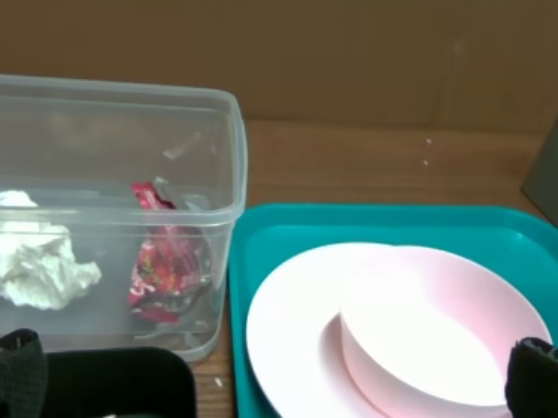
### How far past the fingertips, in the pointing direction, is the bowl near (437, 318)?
About 17.8 cm, forward only.

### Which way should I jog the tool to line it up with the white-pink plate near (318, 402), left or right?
Right.

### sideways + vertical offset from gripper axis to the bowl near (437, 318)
In the tool frame, pointing the fingers straight at the bowl near (437, 318) calls for a shift of 10.5 cm to the right and 14.6 cm down.

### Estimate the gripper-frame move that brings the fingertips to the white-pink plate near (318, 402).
You'd move 2.2 cm to the right, 15.0 cm down and 11.5 cm forward.

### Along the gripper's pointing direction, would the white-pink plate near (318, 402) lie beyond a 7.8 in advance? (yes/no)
no

